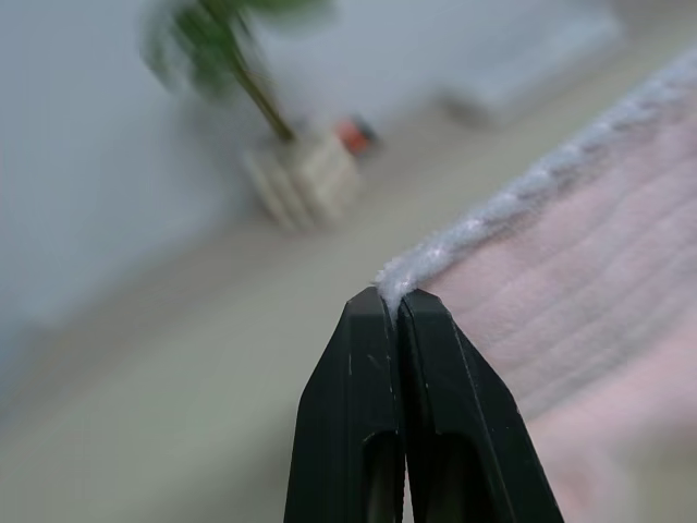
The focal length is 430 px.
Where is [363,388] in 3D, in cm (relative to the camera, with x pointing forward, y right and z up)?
(6.4, 0.2, -1.9)

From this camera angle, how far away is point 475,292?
0.101 meters

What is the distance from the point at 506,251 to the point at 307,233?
1.290ft

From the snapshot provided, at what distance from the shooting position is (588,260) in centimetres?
11.4

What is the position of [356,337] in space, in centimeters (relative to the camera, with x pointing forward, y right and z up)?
(7.4, 0.1, -1.2)

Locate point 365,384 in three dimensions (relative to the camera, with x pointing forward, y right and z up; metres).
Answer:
(0.065, 0.003, -0.018)

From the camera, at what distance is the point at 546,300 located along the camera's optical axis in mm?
111

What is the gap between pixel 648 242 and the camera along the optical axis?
124mm

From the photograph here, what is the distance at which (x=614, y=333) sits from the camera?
13.1 centimetres

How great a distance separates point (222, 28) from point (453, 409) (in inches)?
14.79

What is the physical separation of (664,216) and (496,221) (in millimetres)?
66

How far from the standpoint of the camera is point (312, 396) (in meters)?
0.065

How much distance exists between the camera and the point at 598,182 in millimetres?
109

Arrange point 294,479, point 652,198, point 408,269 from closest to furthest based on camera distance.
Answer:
point 294,479
point 408,269
point 652,198

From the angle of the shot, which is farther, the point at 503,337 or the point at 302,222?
the point at 302,222

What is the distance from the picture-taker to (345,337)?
0.242 feet

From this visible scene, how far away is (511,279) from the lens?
4.12 inches

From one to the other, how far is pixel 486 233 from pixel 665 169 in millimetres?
68

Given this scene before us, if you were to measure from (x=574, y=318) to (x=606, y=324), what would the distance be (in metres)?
0.017

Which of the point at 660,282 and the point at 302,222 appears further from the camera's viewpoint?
the point at 302,222

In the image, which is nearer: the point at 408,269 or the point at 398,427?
the point at 398,427

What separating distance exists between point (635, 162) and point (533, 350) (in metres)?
0.057

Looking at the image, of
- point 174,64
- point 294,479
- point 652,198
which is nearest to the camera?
point 294,479
